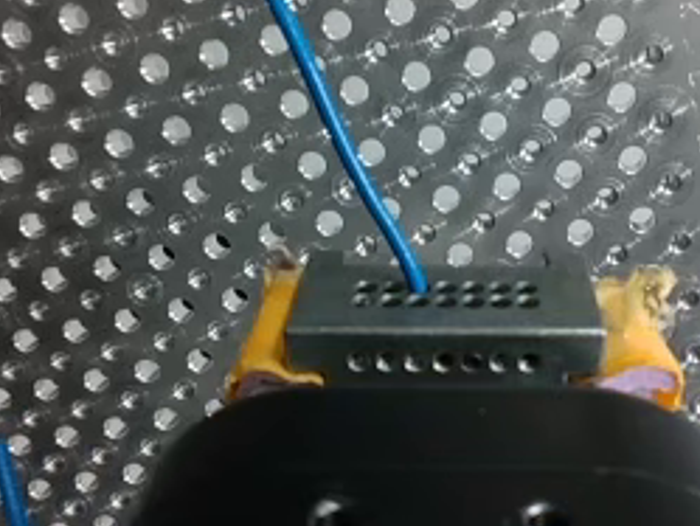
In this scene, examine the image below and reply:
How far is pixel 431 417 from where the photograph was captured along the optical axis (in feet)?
0.28

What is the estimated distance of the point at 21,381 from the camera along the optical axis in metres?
0.33

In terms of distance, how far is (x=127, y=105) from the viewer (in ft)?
0.93

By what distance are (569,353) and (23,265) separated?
246 mm

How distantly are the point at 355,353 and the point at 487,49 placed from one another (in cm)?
18.1

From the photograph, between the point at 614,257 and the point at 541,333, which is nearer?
the point at 541,333

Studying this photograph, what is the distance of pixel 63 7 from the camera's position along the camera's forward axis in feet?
0.91

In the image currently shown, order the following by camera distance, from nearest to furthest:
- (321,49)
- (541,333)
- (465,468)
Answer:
(465,468) < (541,333) < (321,49)

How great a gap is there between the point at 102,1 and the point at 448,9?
107mm

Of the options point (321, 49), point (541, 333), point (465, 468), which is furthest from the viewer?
point (321, 49)

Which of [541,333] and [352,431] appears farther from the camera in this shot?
[541,333]

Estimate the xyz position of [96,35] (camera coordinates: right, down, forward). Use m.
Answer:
(-0.079, -0.071, 0.278)

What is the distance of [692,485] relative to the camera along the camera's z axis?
0.08m

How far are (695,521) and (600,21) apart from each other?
0.23 metres

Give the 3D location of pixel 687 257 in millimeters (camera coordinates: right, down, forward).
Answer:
(120, -2, 290)

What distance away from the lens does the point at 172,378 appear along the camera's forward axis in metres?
0.32

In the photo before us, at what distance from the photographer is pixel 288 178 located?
283mm

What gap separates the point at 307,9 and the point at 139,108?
6.4 cm

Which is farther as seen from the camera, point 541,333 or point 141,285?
point 141,285

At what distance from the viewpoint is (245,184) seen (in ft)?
0.94

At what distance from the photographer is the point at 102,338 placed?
31.5 centimetres

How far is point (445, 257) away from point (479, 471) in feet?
0.70

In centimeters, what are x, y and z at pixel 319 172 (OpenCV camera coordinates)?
(-1.0, -3.0, 28.1)
